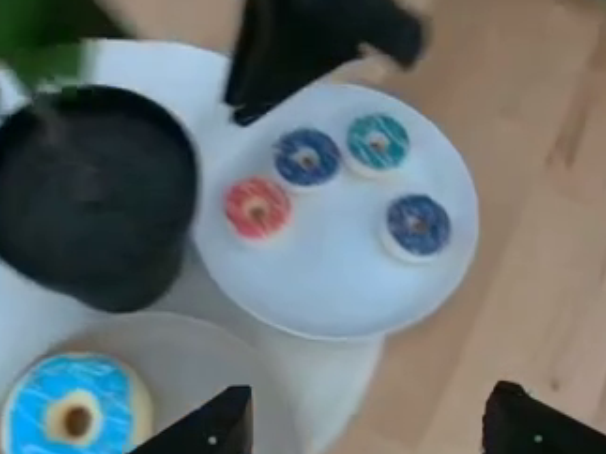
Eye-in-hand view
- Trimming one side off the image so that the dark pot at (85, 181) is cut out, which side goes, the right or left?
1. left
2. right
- 1
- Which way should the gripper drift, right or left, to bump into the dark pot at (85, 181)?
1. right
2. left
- 2
